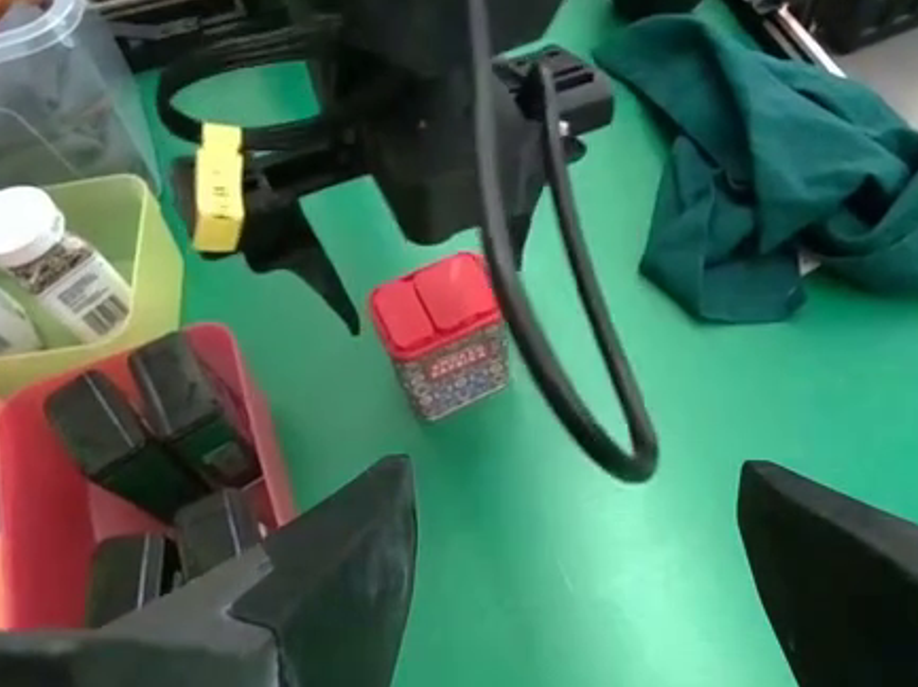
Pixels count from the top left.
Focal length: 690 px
Give me the side offset to the green cloth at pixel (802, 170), measured from the fingertips.
a. right 6.3 inches
b. left 6.3 inches
-> a
What forward advance puts the fingertips level with the green cloth?
a. 21.7 inches
b. 13.1 inches
-> b
In the wrist image, what vertical offset does the green cloth have from the end effector's pointing axis?
a. down 0.9 inches
b. up 0.9 inches
-> b
